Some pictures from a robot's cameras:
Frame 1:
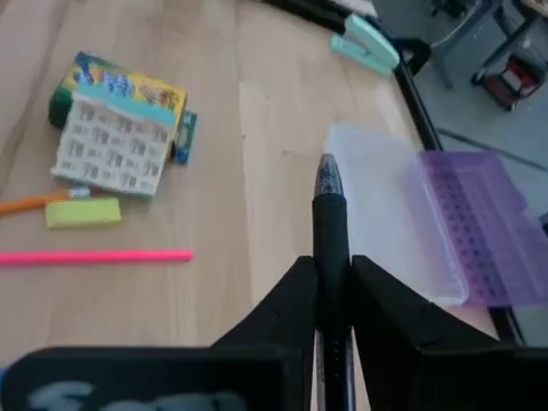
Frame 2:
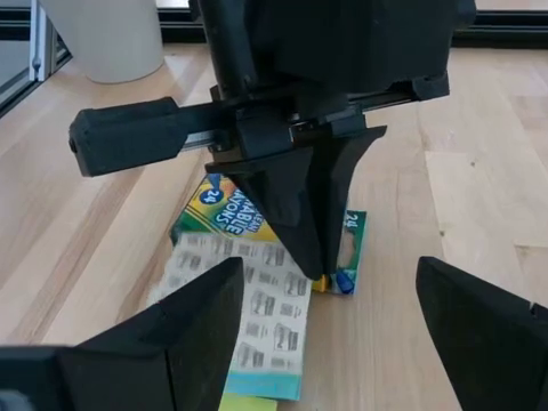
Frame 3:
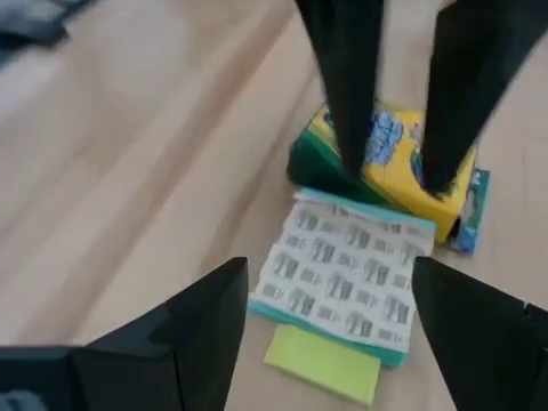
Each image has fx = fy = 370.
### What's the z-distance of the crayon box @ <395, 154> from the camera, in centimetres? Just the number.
20.3

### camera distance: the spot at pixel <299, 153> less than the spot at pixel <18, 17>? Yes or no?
Yes.

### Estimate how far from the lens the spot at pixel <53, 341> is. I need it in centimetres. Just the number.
17.1

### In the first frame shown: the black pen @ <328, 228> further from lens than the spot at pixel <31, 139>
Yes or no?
No.

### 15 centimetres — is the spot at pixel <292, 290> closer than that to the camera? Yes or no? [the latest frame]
No.

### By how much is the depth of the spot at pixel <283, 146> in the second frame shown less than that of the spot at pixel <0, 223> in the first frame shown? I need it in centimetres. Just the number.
11.0

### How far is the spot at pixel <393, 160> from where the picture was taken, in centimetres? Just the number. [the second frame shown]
29.9

